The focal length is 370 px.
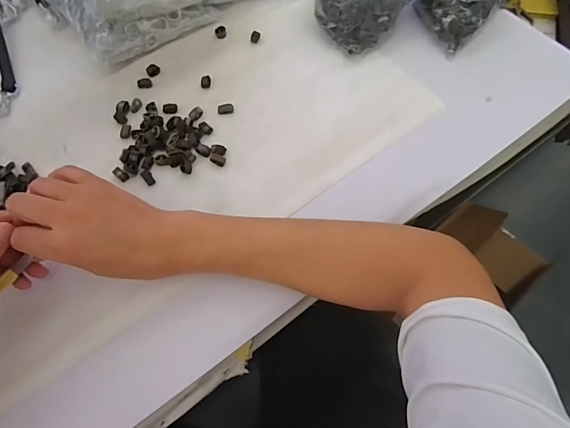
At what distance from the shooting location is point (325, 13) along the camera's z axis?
49.0 cm

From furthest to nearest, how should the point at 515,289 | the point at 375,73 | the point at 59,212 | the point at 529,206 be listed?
the point at 529,206
the point at 515,289
the point at 375,73
the point at 59,212

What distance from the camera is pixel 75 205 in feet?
1.043

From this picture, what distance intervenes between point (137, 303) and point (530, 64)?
22.87 inches

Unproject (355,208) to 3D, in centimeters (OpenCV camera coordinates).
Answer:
(8.1, -0.6, 42.4)

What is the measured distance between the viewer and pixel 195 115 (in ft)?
1.542

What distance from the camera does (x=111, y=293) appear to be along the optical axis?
1.222ft

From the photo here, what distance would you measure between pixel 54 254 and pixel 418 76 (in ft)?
1.529

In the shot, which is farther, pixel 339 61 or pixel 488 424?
pixel 339 61

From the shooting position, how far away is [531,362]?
0.845 ft

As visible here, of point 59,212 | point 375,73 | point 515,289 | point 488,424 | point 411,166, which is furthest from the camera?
point 515,289

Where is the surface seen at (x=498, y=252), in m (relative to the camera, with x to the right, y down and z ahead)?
(0.544, 0.097, 0.948)

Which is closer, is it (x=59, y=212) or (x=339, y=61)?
(x=59, y=212)

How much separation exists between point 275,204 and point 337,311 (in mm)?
257

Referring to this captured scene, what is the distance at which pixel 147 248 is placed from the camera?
1.080ft

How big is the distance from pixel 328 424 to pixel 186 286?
0.331m

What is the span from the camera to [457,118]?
468 millimetres

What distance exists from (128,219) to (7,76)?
34.8 centimetres

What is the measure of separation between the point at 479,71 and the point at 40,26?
0.622 meters

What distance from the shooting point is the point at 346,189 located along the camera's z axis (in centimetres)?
43.2

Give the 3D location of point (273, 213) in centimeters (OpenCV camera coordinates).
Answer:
(-1.3, -0.1, 41.9)

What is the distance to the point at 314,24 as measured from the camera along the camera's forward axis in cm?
52.6

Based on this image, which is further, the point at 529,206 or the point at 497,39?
the point at 529,206
